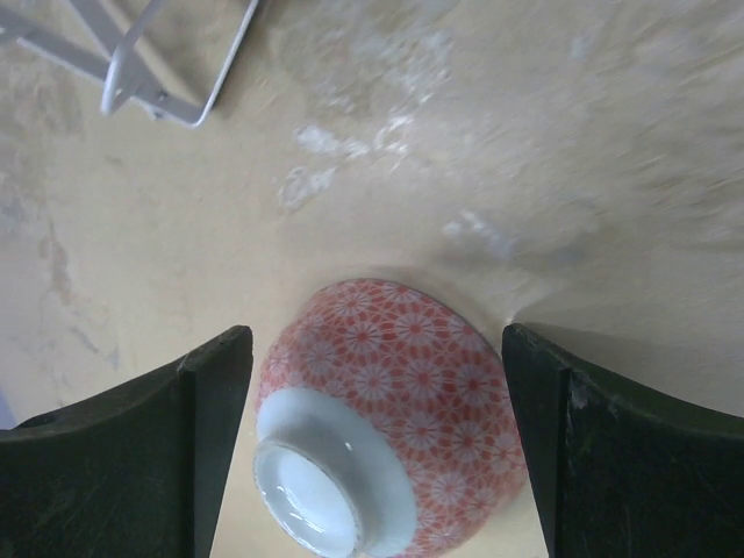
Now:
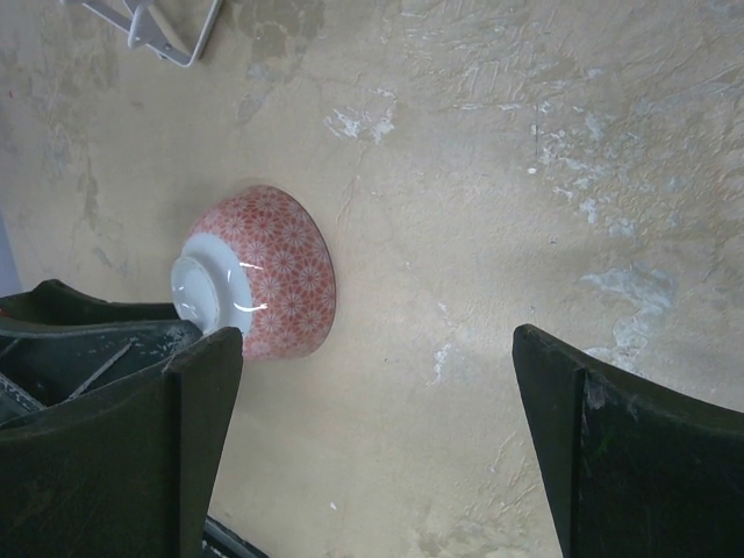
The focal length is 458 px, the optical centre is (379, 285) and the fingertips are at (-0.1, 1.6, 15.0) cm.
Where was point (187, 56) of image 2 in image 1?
[195, 108]
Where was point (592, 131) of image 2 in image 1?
out of view
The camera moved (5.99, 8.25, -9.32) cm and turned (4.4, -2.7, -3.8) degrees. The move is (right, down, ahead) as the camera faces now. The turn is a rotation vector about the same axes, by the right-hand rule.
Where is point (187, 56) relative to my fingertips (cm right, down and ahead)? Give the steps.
Match in image 1: (195, 108)
Lens distortion: small
With the camera's turn undone = (195, 108) rotated by (-4.4, 2.7, 3.8) degrees = (234, 139)
Shift in y = 139 - 56 = 83 px
Pixels from centre = 139 - 285 = -146 px
Depth = (focal length * move down - pixels from centre * move ahead) / shift = (458 * 8.25 - (-146) * (-9.32)) / 83 = (3778.5 - 1360.72) / 83 = 2417.78 / 83 = 29.1 cm
Right of the camera: about -12.4 cm
Down from the camera: about -14.7 cm
Offset = (right, down, depth) - fingertips = (-12.4, -14.7, 29.1) - (-0.1, 1.6, 15.0) = (-12.3, -16.3, 14.1) cm
Would closing now pinch that exact spot? no
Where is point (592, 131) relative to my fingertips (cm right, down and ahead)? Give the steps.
Match in image 1: out of view, so can't triangulate
Estimated depth: about 17.2 cm
Right of the camera = (x - centre x) * depth / focal length = (592 - 379) * 17.2 / 458 = 8.0 cm
Down from the camera = (y - centre y) * depth / focal length = (131 - 285) * 17.2 / 458 = -5.8 cm
Offset = (right, down, depth) - fingertips = (8.0, -5.8, 17.2) - (-0.1, 1.6, 15.0) = (8.1, -7.4, 2.2) cm
Would closing now pinch that exact spot? no
